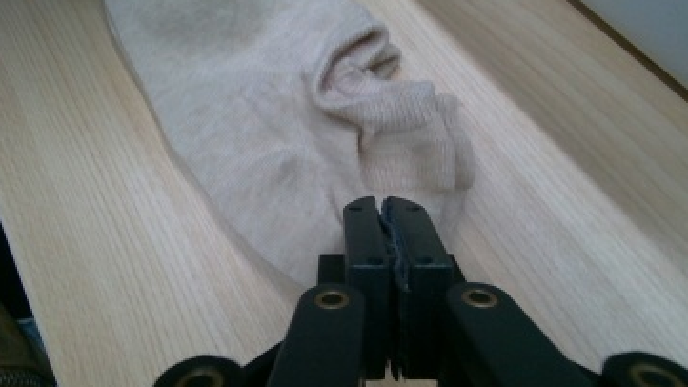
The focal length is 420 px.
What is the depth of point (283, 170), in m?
0.124
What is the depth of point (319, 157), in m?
0.124
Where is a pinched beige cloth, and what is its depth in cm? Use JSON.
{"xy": [300, 134], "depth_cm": 13.2}
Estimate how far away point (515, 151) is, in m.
0.139
